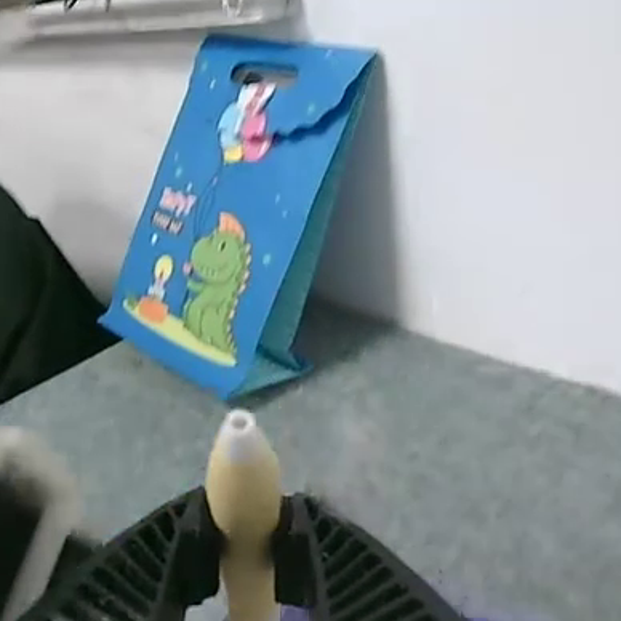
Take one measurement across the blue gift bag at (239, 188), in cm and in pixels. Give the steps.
Physical size ~ 29.1 cm
Edge pixels: (195, 382), (273, 42)
Apparent size = sqrt((273 - 195)**2 + (382 - 42)**2) = 349 px
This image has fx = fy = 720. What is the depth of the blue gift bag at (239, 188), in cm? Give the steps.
Distance = focal length * physical size / apparent size = 720 * 29.1 / 349 = 60.0 cm
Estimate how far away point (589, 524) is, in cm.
39.5
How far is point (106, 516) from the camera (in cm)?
46.8
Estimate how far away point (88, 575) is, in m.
0.098
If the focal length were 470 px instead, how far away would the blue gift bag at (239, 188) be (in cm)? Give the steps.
Distance = focal length * physical size / apparent size = 470 * 29.1 / 349 = 39.2 cm
